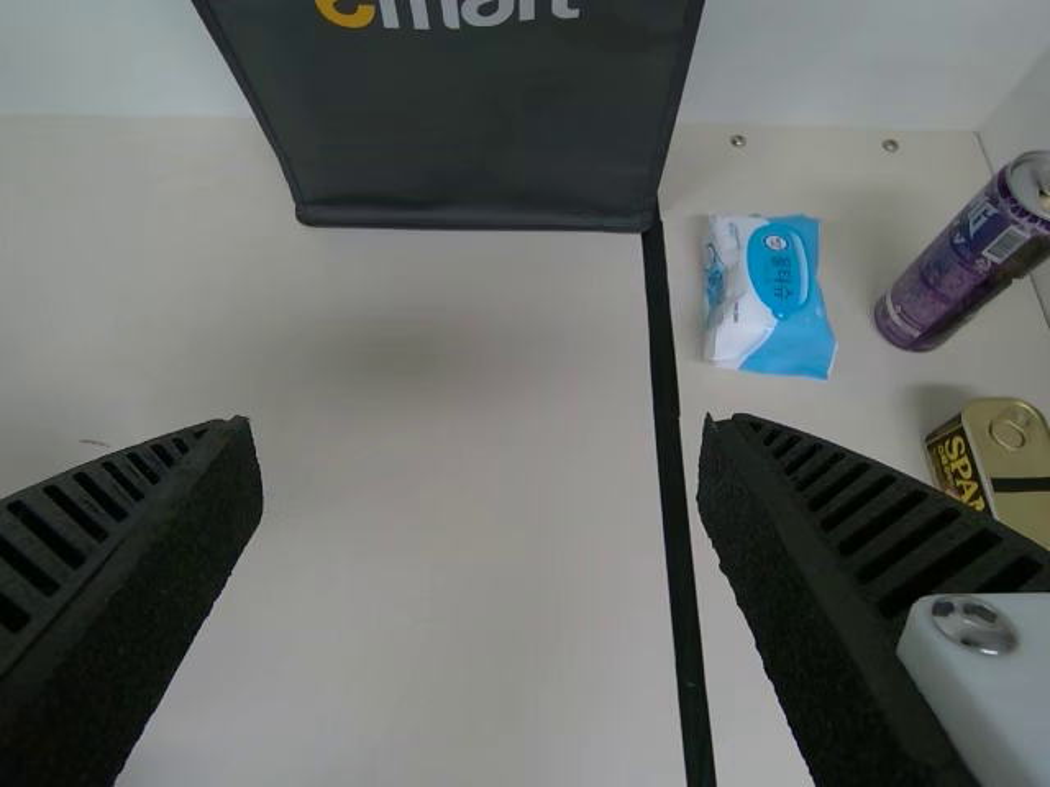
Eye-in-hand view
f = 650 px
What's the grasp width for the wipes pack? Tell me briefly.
Roughly 3.3 inches.
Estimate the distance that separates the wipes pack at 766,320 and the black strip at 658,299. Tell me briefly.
Looks like 3.7 inches.
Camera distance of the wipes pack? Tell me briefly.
Approximately 17.6 inches.
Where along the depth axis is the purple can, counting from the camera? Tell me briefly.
The camera is 15.3 inches from the purple can.
